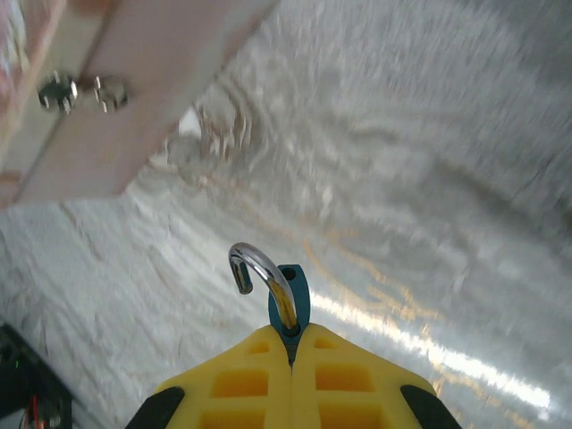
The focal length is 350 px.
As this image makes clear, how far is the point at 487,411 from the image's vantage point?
0.440 feet

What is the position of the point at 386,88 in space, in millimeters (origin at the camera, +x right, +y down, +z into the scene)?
(40, -51, 141)

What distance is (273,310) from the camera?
9.2 cm

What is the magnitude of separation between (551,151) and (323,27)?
4.04 inches

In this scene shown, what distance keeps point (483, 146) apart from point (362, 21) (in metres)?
0.07

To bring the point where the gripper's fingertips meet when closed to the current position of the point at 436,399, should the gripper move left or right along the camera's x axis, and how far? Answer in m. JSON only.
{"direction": "right", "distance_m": 0.024}

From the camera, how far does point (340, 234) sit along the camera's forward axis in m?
0.16

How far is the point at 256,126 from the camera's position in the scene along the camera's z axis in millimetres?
183

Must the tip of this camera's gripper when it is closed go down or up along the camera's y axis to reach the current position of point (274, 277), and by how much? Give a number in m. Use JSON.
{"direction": "up", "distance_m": 0.020}

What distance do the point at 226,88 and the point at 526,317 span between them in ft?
0.57

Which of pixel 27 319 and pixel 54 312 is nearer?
pixel 54 312

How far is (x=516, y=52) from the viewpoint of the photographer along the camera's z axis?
11.5 centimetres

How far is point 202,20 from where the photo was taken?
155mm

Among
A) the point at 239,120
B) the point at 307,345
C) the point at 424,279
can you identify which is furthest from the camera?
the point at 239,120

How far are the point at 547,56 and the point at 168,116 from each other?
182mm

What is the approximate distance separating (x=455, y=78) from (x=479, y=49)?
1.1cm

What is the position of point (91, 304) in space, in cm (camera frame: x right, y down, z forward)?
(-18.2, 8.4, 32.1)

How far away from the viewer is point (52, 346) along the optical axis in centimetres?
39.3

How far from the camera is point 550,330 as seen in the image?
11.9 centimetres

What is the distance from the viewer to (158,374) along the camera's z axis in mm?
270

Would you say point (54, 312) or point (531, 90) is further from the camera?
point (54, 312)

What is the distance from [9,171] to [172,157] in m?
0.09

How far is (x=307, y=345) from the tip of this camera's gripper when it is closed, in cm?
1.5

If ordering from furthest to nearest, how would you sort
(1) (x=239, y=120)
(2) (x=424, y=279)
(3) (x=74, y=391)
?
1. (3) (x=74, y=391)
2. (1) (x=239, y=120)
3. (2) (x=424, y=279)

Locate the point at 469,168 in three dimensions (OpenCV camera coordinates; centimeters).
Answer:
(6.7, -1.7, 12.7)

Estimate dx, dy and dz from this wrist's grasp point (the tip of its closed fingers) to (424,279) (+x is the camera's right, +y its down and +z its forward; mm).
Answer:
(55, -9, 48)
